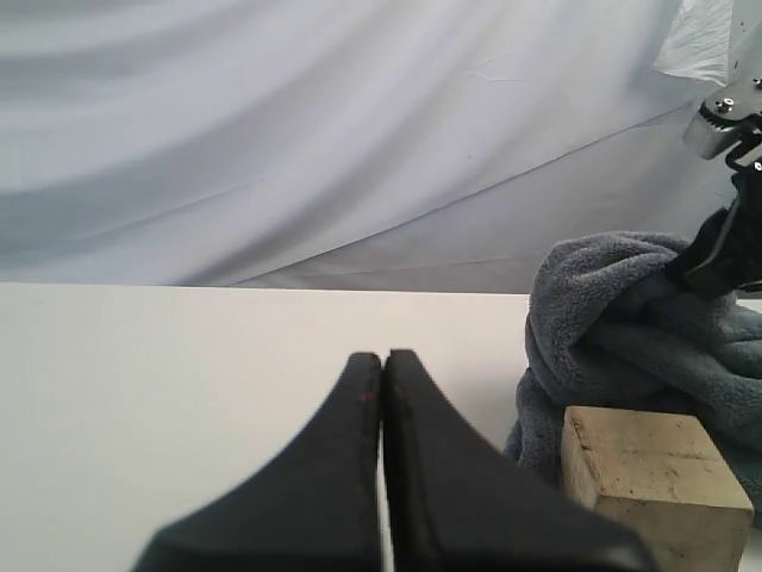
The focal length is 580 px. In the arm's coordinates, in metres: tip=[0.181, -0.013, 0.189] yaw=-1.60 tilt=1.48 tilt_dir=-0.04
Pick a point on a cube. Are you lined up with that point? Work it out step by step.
Cube: pixel (650, 478)
Going straight down, the gripper lands: below the image
Gap right in the image ≈ 0.093 m
Gap up in the image ≈ 0.054 m
Image right, in the arm's axes = (cos(yaw), sin(yaw)) = (cos(-1.60), sin(-1.60)) = (-0.029, -1.000)
Image up, in the arm's axes = (-sin(yaw), cos(yaw)) = (1.000, -0.029)
Move = gap right · image right + gap up · image up = 0.093 · (-0.029, -1.000) + 0.054 · (1.000, -0.029) = (0.051, -0.095) m
New position = tip + move = (0.181, -0.013) + (0.051, -0.095) = (0.232, -0.108) m
Length of the move = √(0.051² + (-0.095)²) = 0.108 m
Lined up (within 0.02 m)? 0.108 ≥ 0.02, so no
